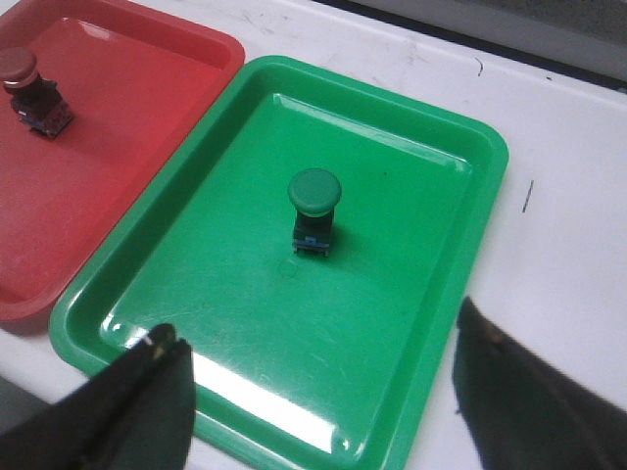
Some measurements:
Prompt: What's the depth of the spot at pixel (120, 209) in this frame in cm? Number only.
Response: 38.2

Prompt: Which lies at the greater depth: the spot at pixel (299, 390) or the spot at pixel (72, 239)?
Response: spot at pixel (72, 239)

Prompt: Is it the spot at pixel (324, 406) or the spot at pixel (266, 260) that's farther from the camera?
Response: spot at pixel (266, 260)

